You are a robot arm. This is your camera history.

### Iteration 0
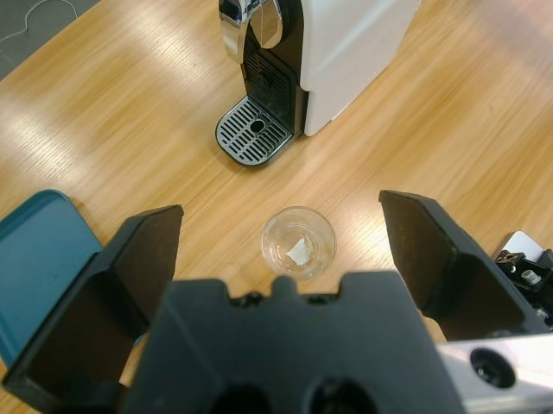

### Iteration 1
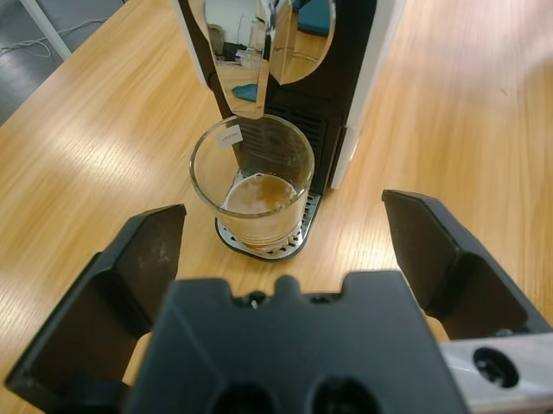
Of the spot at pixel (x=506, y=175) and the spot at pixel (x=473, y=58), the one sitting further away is the spot at pixel (x=473, y=58).
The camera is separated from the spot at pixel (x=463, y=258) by 7cm.
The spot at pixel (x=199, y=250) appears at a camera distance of 24cm.
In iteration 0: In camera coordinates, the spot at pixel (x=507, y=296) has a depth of 6cm.
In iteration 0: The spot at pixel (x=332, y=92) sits 29cm from the camera.
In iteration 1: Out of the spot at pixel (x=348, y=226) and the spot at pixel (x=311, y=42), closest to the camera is the spot at pixel (x=311, y=42).
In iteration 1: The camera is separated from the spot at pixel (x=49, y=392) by 5cm.
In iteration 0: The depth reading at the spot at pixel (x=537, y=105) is 36cm.
